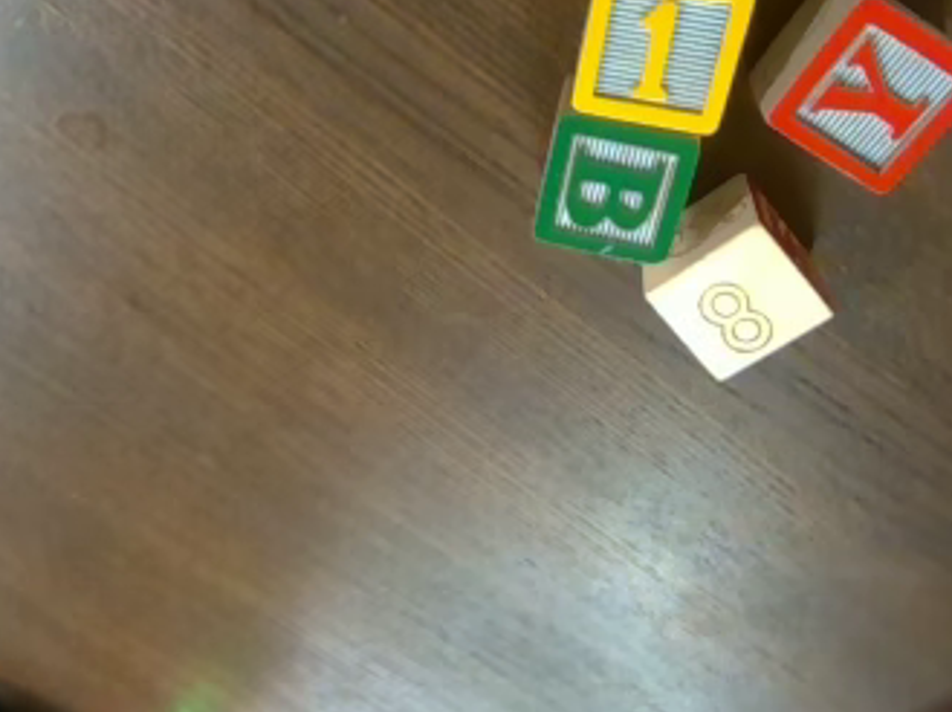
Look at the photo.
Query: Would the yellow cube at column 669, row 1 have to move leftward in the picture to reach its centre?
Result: yes
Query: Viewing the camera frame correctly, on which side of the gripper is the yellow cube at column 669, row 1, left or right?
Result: right
